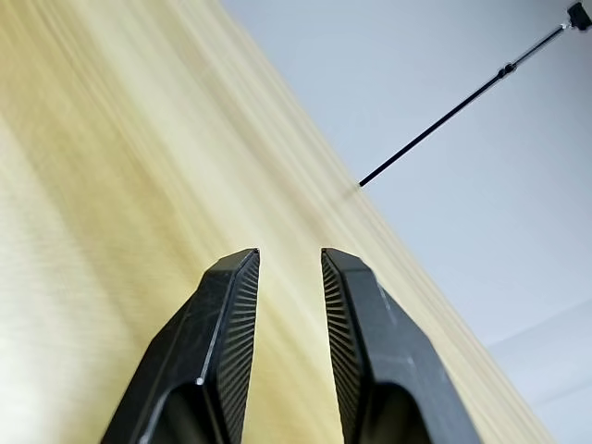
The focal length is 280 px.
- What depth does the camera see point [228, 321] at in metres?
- 0.063 m.
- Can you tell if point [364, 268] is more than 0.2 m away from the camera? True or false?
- False.
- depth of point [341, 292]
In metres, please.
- 0.065 m.
